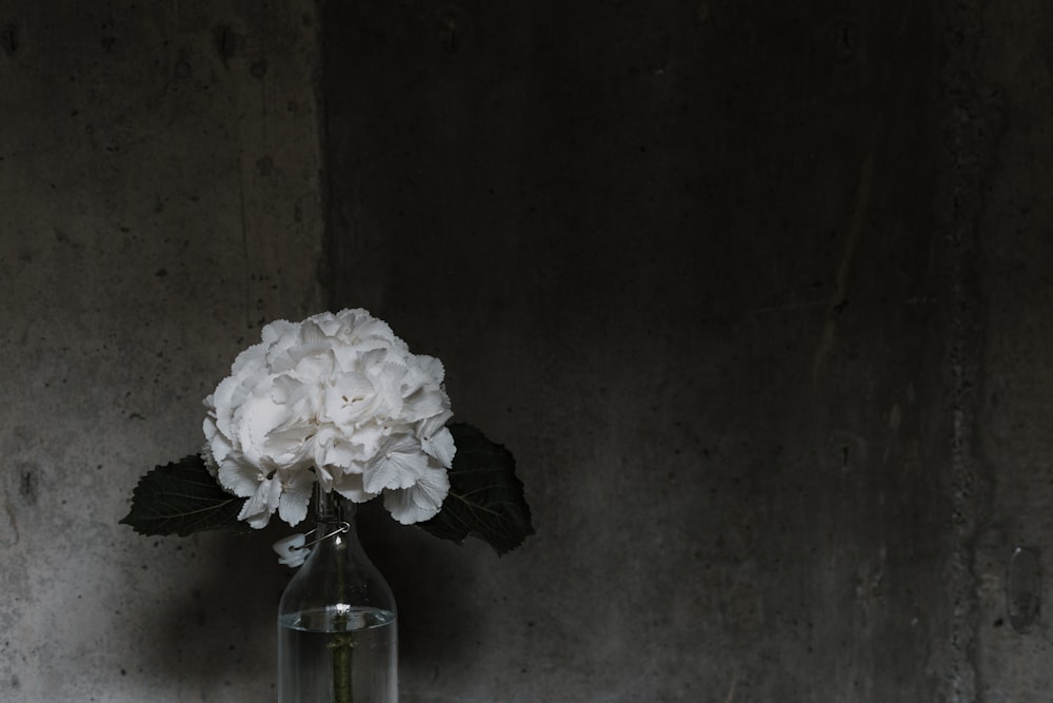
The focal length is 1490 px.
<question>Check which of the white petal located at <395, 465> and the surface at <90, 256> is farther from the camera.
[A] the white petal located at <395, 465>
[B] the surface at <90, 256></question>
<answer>[B] the surface at <90, 256></answer>
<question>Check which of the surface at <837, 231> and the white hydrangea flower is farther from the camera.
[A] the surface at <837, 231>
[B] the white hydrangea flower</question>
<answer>[A] the surface at <837, 231></answer>
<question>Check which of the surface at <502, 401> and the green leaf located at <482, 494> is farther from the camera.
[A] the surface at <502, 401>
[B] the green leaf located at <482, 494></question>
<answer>[A] the surface at <502, 401></answer>
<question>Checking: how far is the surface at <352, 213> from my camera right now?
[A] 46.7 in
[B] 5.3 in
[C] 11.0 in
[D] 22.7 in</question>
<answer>[A] 46.7 in</answer>
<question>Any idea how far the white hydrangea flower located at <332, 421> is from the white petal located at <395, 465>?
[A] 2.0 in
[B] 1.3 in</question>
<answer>[A] 2.0 in</answer>
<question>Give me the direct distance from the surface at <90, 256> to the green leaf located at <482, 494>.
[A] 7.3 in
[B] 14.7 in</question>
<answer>[B] 14.7 in</answer>
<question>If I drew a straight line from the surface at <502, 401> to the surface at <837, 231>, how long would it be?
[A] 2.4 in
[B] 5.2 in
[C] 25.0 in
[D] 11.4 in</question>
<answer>[D] 11.4 in</answer>
